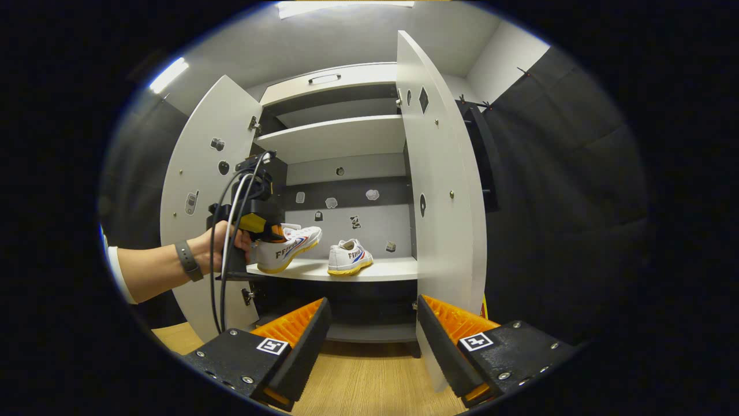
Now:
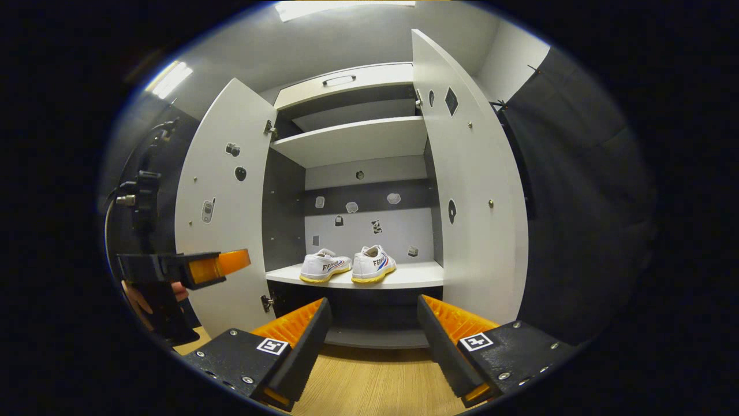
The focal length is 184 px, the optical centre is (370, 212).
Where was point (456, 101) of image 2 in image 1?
[427, 99]
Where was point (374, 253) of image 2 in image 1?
[350, 246]
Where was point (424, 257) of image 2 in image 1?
[402, 253]
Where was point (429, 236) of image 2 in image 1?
[406, 232]
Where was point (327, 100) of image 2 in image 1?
[311, 97]
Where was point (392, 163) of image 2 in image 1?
[372, 160]
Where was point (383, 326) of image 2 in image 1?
[361, 320]
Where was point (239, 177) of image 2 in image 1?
[222, 171]
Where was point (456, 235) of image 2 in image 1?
[426, 229]
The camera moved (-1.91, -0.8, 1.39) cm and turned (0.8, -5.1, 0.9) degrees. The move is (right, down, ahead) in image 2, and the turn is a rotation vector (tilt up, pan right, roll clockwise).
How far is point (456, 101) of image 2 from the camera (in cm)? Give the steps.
Same point in image 1: (427, 99)
Lens distortion: too large to triangulate
Depth by eye ~ 17.6 cm
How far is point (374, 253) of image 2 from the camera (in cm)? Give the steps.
Same point in image 1: (350, 246)
Lens distortion: small
Without the rotation = (350, 246) rotated by (-0.8, 5.1, -0.9) degrees = (367, 249)
Disparity in x = 367 - 374 = -7 px, too small to triangulate
Depth by eye ~ 46.7 cm
